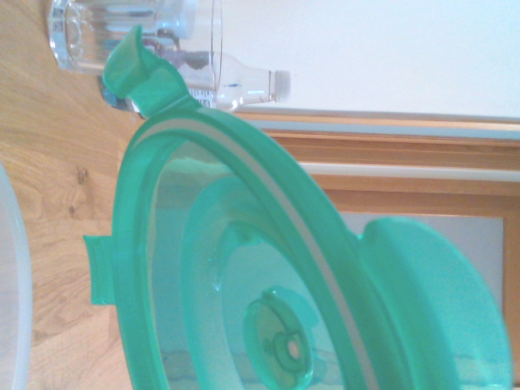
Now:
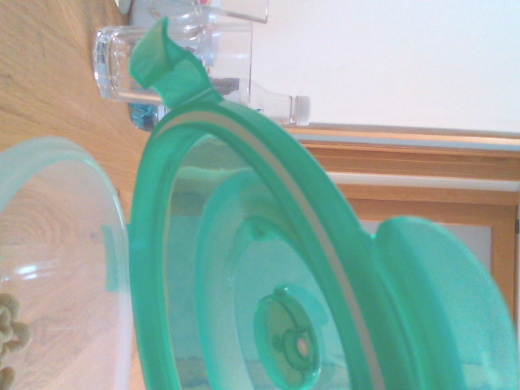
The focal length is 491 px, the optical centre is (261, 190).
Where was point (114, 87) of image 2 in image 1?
[72, 57]
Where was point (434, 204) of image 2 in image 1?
[444, 195]
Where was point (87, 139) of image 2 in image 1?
[41, 111]
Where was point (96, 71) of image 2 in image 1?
[52, 40]
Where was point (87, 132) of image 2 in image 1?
[41, 104]
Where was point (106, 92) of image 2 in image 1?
[67, 63]
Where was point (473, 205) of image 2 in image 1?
[484, 197]
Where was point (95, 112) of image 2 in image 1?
[52, 83]
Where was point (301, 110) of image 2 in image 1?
[280, 86]
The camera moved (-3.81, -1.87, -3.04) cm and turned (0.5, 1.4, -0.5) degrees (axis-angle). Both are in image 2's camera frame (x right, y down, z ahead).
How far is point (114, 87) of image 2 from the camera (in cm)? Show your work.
Match in image 1: (72, 57)
Lens distortion: small
With the camera's turn undone = (72, 57) rotated by (-0.5, -1.4, 0.5) degrees = (60, 59)
Parallax in x = 60 - 114 = -54 px
Pixels from centre = 60 - 261 = -201 px
Depth = (focal length * move right - pixels from centre * move ahead) / parallax = (491 * (-3.81) - (-201) * (-3.04)) / (-54) = (-1870.71 - 611.04) / (-54) = -2481.75 / (-54) = 46.0 cm
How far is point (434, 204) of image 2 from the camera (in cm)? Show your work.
Match in image 1: (444, 195)
Lens distortion: small
With the camera's turn undone = (444, 195) rotated by (-0.5, -1.4, 0.5) degrees = (430, 201)
Parallax in x = 430 - 434 = -4 px, too small to triangulate
Estimated depth: about 317.0 cm
